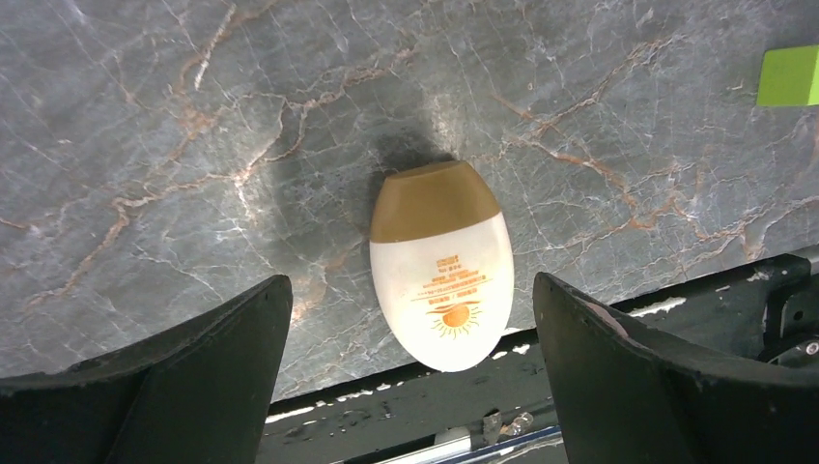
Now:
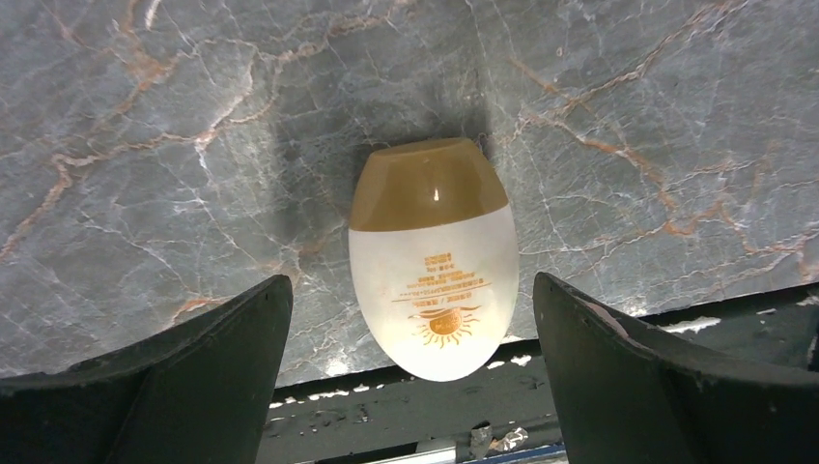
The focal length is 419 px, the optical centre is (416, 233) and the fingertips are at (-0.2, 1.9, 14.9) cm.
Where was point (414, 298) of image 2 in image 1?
[429, 296]
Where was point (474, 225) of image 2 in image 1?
[475, 231]
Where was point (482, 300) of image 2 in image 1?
[485, 294]
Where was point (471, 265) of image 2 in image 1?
[475, 264]
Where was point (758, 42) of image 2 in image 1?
[684, 69]
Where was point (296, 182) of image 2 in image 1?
[320, 207]
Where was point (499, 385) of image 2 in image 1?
[504, 373]
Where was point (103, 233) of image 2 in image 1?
[155, 263]
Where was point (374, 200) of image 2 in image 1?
[390, 216]
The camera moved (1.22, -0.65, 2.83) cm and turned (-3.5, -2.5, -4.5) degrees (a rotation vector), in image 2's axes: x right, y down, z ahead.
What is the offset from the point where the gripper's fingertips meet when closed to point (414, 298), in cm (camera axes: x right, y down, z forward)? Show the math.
Same point in image 1: (429, 296)
Lens distortion: small
Without the rotation = (429, 296) rotated by (3.5, 2.5, 4.5) degrees = (443, 272)
Disparity in x = 443 - 414 = 29 px
Pixels from centre = 443 - 416 = 27 px
Depth = (focal length × move right - pixels from centre × move ahead) / disparity = (419 × 1.22 - 27 × 2.83) / 29 = (511.18 - 76.41) / 29 = 434.77 / 29 = 15.0 cm
Right of the camera = (x - centre x) × depth / focal length = (414 - 416) × 15.0 / 419 = -0.1 cm
Down from the camera = (y - centre y) × depth / focal length = (298 - 233) × 15.0 / 419 = 2.3 cm
Offset = (right, down, depth) - fingertips = (-0.1, 2.3, 15.0) - (-0.2, 1.9, 14.9) = (0.1, 0.4, 0.1) cm
Between the fingers? yes
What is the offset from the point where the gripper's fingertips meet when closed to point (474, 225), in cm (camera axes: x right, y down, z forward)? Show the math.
Same point in image 1: (475, 231)
Lens distortion: small
Without the rotation = (475, 231) rotated by (3.5, 2.5, 4.5) degrees = (495, 211)
Disparity in x = 495 - 474 = 21 px
Pixels from centre = 495 - 416 = 79 px
Depth = (focal length × move right - pixels from centre × move ahead) / disparity = (419 × 1.22 - 79 × 2.83) / 21 = (511.18 - 223.57) / 21 = 287.61 / 21 = 13.7 cm
Right of the camera = (x - centre x) × depth / focal length = (474 - 416) × 13.7 / 419 = 1.9 cm
Down from the camera = (y - centre y) × depth / focal length = (225 - 233) × 13.7 / 419 = -0.3 cm
Offset = (right, down, depth) - fingertips = (1.9, -0.3, 13.7) - (-0.2, 1.9, 14.9) = (2.1, -2.2, -1.2) cm
Between the fingers? no
